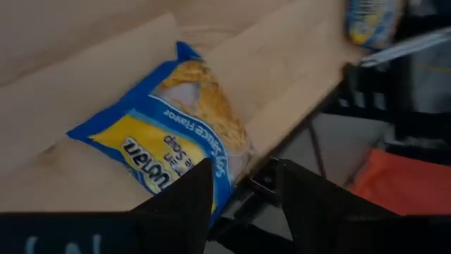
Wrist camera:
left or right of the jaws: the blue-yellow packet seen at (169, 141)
Left.
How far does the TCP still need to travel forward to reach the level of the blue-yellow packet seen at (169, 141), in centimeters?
6.6 centimeters.
